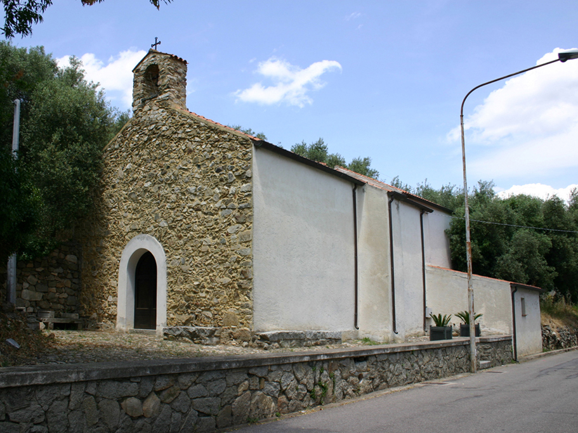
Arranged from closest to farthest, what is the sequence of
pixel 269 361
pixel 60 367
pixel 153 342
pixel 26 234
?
1. pixel 60 367
2. pixel 269 361
3. pixel 26 234
4. pixel 153 342

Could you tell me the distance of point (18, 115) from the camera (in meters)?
11.9

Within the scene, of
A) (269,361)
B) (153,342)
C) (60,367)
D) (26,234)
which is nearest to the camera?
(60,367)

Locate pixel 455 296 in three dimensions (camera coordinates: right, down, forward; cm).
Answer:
(561, 269, 1581)

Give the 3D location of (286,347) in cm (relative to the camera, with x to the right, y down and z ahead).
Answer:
(-6, 283, 1012)

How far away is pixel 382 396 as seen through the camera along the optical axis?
8.93 m

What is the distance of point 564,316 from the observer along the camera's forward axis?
24.4 metres

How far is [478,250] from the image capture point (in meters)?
20.8

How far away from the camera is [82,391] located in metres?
4.76

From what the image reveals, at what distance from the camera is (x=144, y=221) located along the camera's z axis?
12.2 m

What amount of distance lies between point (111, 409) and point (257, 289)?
17.1ft

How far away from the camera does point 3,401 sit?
4211mm

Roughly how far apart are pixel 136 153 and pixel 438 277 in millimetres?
10474

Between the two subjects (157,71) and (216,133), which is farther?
(157,71)

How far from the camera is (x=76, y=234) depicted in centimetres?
1406

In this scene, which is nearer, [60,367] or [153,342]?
[60,367]

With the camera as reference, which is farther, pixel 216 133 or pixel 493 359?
pixel 493 359

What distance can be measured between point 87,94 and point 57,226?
5.13 meters

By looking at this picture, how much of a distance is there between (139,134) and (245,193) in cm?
434

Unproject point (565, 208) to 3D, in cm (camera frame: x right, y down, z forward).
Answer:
(1492, -41, 2538)

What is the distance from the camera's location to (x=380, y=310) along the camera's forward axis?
1308 centimetres

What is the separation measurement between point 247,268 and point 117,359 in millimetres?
3514

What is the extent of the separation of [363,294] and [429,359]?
263 cm
